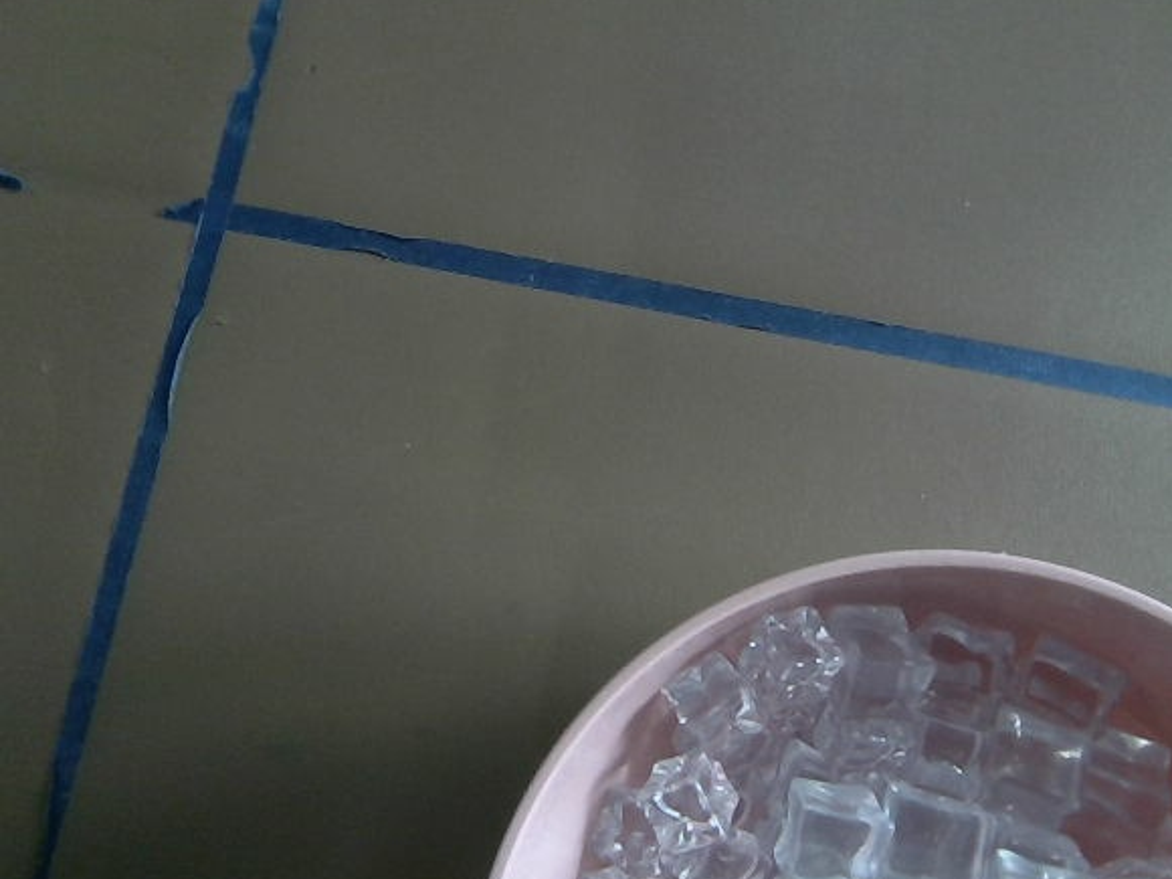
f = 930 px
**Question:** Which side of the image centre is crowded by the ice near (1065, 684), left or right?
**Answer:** Right.

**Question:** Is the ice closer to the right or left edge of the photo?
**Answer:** Right.

